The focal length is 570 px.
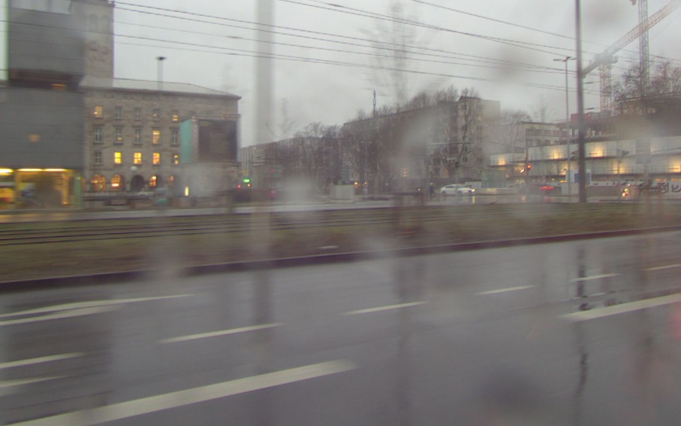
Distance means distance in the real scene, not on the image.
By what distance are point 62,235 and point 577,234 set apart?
12664 mm

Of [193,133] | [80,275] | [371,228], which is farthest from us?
[193,133]

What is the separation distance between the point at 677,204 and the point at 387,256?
1953cm

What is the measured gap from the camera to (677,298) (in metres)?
7.46

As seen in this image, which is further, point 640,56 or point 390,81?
point 640,56

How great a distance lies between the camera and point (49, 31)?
35231mm

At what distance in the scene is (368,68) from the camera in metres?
12.9

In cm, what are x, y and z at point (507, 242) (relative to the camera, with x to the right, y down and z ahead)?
(358, 59, 1259)

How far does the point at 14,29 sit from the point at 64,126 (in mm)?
6481

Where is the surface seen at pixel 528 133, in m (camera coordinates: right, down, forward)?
(11.10, -4.52, 34.09)

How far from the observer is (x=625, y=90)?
63.5 feet

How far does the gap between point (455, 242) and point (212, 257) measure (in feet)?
16.8

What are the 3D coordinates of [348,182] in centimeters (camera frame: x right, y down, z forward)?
(58, -231, 4439)

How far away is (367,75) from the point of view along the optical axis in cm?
1301

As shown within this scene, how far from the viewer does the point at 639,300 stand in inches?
283

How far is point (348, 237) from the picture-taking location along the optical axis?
42.1 feet

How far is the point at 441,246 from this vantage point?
453 inches

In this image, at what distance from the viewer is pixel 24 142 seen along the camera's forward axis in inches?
1371

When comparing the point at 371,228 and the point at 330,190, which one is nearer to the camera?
the point at 371,228

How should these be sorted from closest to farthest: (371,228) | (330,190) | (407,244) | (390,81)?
1. (407,244)
2. (390,81)
3. (371,228)
4. (330,190)

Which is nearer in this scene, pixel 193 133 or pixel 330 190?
pixel 330 190

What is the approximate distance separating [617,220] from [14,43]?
34.9m

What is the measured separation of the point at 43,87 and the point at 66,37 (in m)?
4.51
